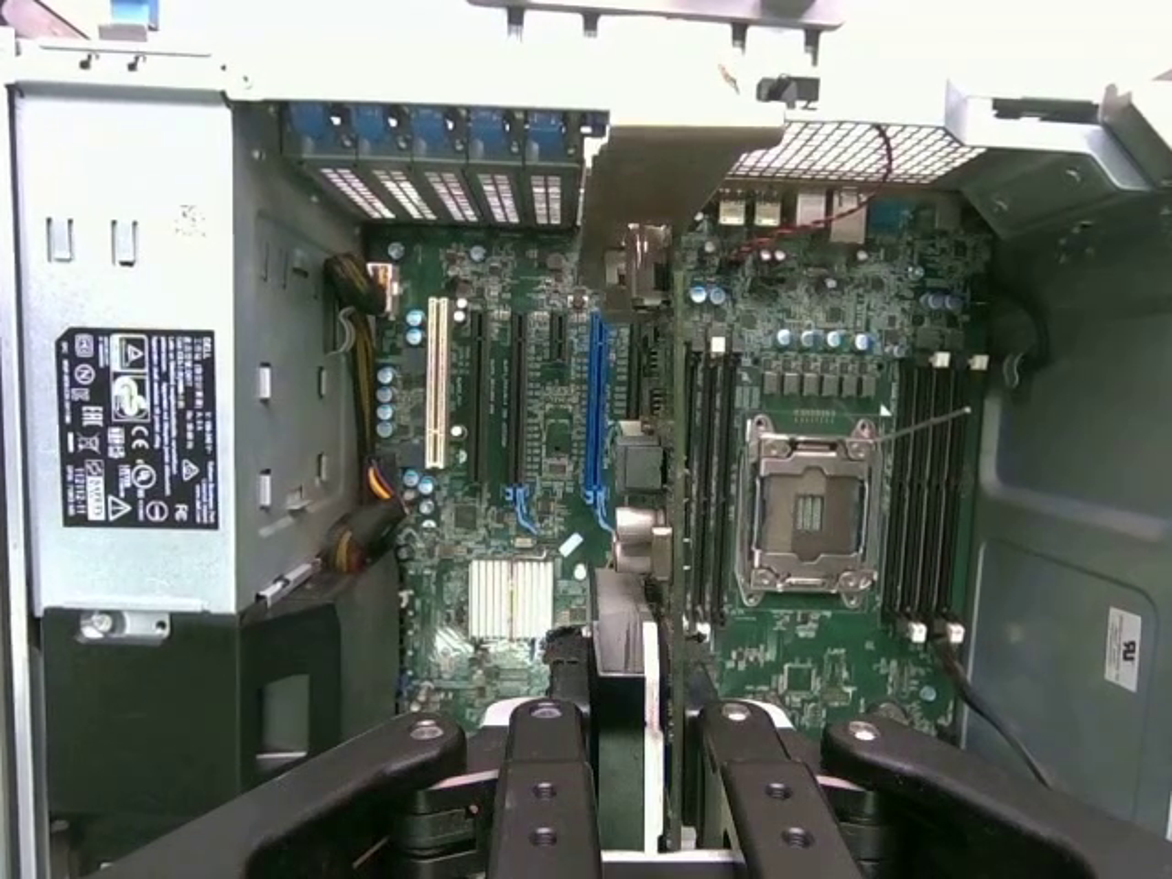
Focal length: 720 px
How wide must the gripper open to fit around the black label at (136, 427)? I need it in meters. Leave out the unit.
0.049
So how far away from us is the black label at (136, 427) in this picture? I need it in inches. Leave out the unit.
9.0
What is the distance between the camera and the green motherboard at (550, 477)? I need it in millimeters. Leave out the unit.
379
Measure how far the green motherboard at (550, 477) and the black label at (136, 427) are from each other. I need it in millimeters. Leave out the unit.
197
